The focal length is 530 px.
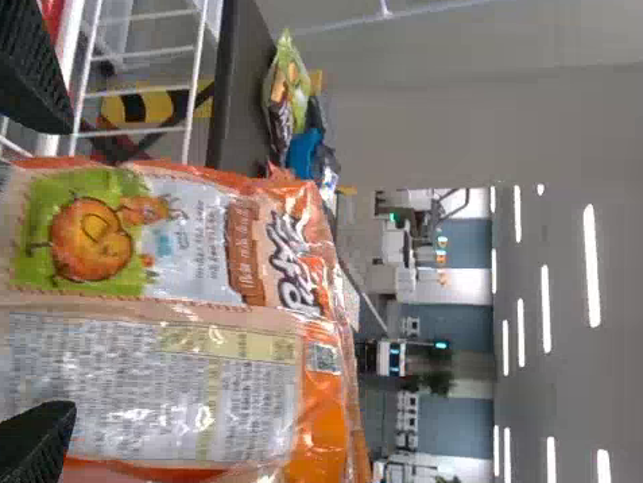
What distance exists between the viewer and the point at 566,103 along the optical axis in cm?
164.1

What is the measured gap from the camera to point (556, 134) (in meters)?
1.81

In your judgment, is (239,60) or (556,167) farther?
(556,167)

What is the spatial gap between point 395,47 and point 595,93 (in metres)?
0.59

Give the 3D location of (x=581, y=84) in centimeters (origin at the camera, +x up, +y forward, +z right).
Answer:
(44.1, 155.6, 72.7)

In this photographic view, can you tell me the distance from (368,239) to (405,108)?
4.45 m

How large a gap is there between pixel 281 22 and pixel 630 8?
100.8 cm

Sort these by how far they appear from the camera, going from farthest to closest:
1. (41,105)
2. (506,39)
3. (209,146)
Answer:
(506,39) → (209,146) → (41,105)

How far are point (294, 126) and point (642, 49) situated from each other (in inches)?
36.75

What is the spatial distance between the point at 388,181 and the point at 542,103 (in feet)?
2.38

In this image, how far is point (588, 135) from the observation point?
1808mm

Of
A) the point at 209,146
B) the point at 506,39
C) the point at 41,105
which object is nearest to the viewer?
the point at 41,105

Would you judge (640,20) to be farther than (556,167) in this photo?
No

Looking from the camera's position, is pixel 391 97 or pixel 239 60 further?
pixel 391 97

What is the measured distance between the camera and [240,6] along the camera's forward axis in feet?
3.92

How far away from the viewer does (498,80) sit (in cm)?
156.6

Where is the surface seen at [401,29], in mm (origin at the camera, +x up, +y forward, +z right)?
(641, 1647, 237)

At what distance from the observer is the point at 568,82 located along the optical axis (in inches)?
61.09

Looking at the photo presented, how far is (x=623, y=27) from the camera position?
4.860 feet

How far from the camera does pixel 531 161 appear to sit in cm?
200.3

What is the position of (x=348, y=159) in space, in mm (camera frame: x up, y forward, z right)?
(314, 2084, 101)

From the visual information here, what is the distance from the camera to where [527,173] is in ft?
6.90

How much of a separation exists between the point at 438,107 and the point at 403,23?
273 mm
